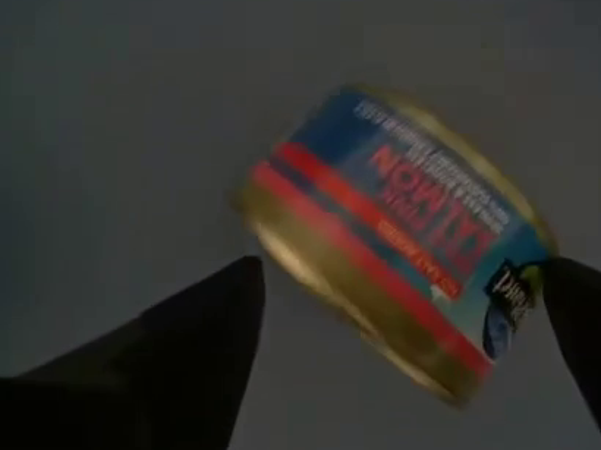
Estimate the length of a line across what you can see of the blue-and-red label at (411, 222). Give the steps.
Real span: about 3.1 cm
Edges: (367, 274), (466, 160)
Apparent span = sqrt((466 - 367)^2 + (274 - 160)^2) = 151 px
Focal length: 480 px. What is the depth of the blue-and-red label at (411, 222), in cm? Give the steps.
Depth = focal length * real span / apparent span = 480 * 3.1 / 151 = 9.9 cm
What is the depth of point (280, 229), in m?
0.094
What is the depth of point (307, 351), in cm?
18.0
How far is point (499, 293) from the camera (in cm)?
9.7
